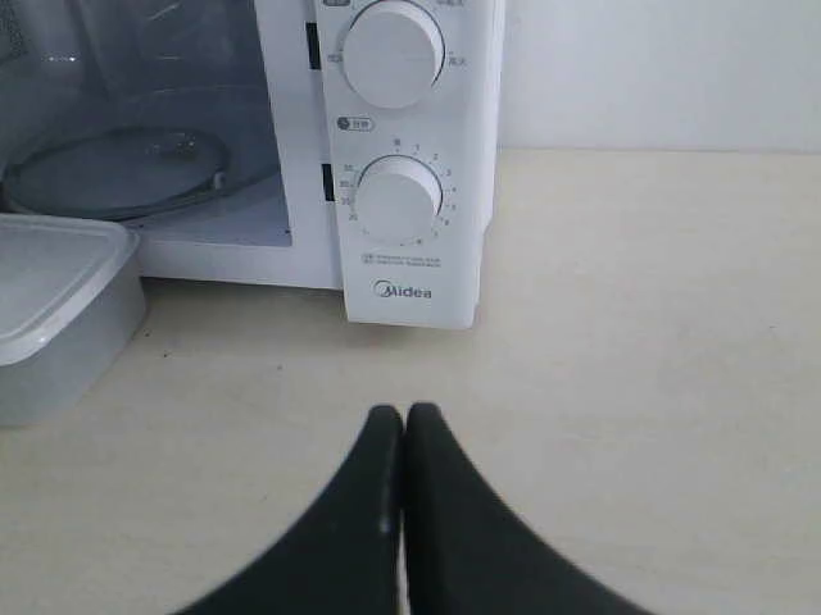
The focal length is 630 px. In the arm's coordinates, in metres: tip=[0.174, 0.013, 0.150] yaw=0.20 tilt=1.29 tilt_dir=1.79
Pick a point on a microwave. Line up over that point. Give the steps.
Microwave: pixel (411, 128)
Going straight down, the gripper lands: below the image
Error right in the image ≈ 0.002 m
Error up in the image ≈ 0.218 m
Image right, in the arm's axes = (cos(yaw), sin(yaw)) = (cos(0.20), sin(0.20)) = (0.980, 0.199)
Image up, in the arm's axes = (-sin(yaw), cos(yaw)) = (-0.199, 0.980)
Move = error right × image right + error up × image up = 0.002 × (0.980, 0.199) + 0.218 × (-0.199, 0.980) = (-0.041, 0.214) m
Goal = tip + move = (0.174, 0.013) + (-0.041, 0.214) = (0.133, 0.227) m
Length of the move = √((-0.041)² + 0.214²) = 0.218 m
Lined up to begin with (within 0.02 m)? 0.218 ≥ 0.02, so no
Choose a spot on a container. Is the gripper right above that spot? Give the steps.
Container: pixel (58, 295)
Going straight down, the gripper lands: below the image
Error right in the image ≈ -0.196 m
Error up in the image ≈ 0.202 m
Image right, in the arm's axes = (cos(yaw), sin(yaw)) = (cos(0.20), sin(0.20)) = (0.980, 0.199)
Image up, in the arm's axes = (-sin(yaw), cos(yaw)) = (-0.199, 0.980)
Move = error right × image right + error up × image up = -0.196 × (0.980, 0.199) + 0.202 × (-0.199, 0.980) = (-0.232, 0.159) m
Goal = tip + move = (0.174, 0.013) + (-0.232, 0.159) = (-0.058, 0.172) m
Length of the move = √((-0.232)² + 0.159²) = 0.281 m
Lined up (within 0.02 m)? 0.281 ≥ 0.02, so no
